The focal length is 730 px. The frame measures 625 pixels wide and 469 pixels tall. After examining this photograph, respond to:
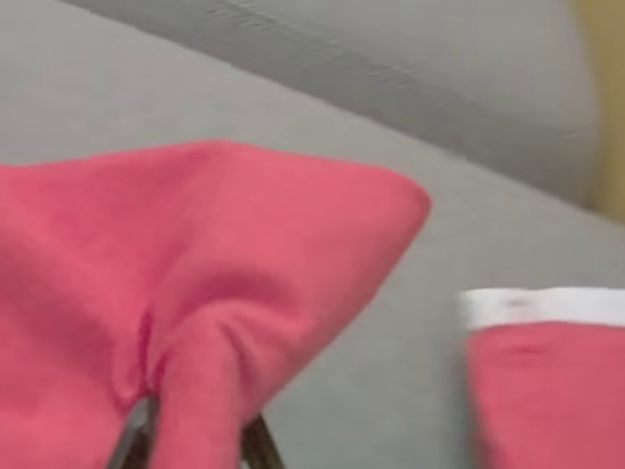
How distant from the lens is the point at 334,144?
29.0 cm

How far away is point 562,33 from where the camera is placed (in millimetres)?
557

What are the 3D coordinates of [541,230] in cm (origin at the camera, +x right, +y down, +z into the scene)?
(9.0, 0.0, 31.4)

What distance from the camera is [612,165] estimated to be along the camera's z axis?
1.757 ft

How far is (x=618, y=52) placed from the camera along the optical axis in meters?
0.651

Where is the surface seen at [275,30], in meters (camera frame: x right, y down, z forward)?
(-0.024, -0.119, 0.459)

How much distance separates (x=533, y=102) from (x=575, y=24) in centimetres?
12.5

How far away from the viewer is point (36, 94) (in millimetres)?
240

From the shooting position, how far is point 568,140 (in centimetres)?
50.5

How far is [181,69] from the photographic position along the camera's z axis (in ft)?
0.955

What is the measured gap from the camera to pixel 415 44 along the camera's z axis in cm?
47.9

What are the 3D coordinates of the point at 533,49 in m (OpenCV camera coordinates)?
(0.138, -0.115, 0.521)

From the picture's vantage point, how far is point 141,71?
0.279 meters
